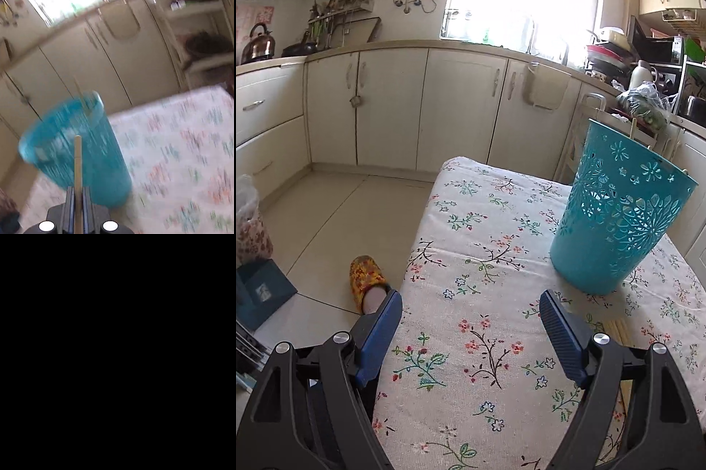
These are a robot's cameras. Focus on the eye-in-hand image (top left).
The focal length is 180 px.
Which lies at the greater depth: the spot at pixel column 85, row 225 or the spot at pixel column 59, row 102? spot at pixel column 59, row 102
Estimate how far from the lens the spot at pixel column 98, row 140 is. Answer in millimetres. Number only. 211
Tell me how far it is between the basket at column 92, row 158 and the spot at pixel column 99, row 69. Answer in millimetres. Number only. 996
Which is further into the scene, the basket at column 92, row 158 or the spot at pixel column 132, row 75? spot at pixel column 132, row 75
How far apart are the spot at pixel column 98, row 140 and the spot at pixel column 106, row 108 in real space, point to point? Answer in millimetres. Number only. 1098
